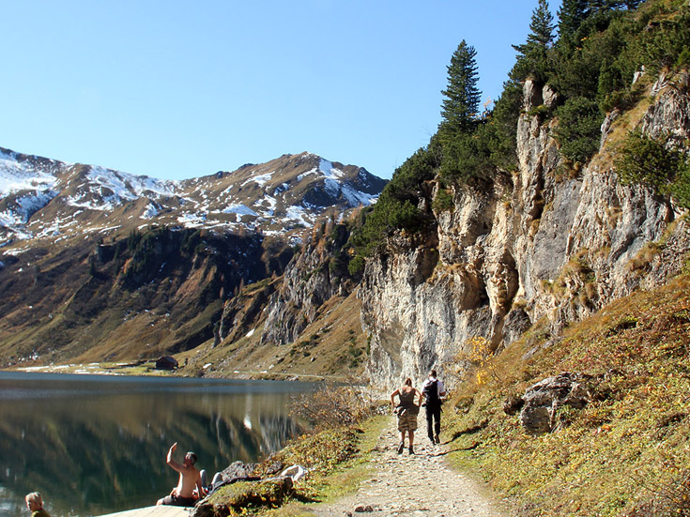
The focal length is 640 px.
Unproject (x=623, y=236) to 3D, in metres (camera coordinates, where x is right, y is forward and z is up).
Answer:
(12.06, 28.51, 0.97)

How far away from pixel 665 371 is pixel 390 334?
190 feet

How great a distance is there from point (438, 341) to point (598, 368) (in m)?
39.2

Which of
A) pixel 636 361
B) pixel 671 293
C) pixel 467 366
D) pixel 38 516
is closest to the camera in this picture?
pixel 38 516

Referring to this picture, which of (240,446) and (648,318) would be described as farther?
(240,446)

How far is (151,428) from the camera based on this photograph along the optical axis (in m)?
56.8

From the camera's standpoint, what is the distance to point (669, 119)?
27.7 m

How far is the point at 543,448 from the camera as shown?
51.0ft

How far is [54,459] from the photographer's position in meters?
40.8

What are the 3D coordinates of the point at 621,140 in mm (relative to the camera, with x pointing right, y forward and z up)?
(12484, 29503, 5386)

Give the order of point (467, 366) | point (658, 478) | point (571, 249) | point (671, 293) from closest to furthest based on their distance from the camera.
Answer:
point (658, 478) → point (671, 293) → point (571, 249) → point (467, 366)

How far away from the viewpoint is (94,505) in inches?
1134

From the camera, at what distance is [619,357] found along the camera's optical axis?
1815cm

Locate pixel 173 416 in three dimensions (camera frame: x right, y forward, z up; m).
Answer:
(-18.43, 67.61, -16.85)

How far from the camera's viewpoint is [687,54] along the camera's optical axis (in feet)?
92.5

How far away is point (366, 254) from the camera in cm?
7724

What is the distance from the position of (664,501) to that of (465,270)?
45.5 m

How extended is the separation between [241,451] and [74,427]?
67.8 feet

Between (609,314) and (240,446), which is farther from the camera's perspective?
(240,446)

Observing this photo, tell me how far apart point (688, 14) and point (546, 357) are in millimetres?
18812

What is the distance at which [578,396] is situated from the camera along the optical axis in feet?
54.1

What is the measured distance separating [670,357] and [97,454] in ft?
125

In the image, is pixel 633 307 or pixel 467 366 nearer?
pixel 633 307
